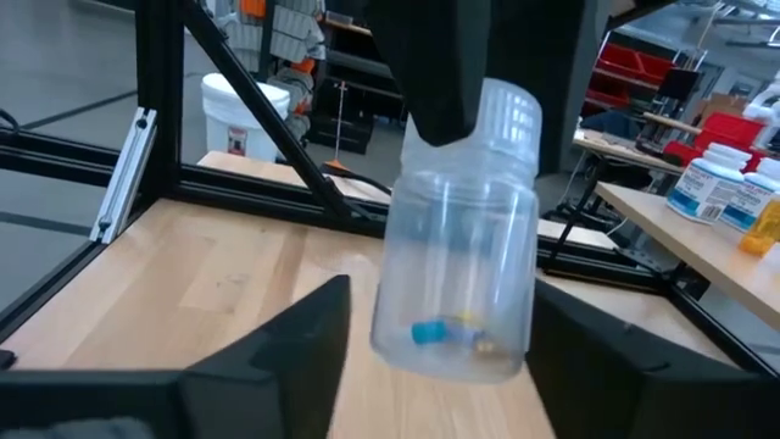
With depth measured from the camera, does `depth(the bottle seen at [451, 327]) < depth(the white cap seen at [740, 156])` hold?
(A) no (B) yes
(B)
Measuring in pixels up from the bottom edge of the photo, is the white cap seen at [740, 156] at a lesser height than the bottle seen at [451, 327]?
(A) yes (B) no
(B)
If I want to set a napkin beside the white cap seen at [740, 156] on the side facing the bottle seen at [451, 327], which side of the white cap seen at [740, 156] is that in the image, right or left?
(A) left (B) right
(A)
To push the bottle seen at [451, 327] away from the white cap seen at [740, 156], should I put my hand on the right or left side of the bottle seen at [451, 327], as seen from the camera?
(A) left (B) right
(B)
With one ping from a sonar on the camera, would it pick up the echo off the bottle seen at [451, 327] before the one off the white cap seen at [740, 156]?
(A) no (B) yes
(B)
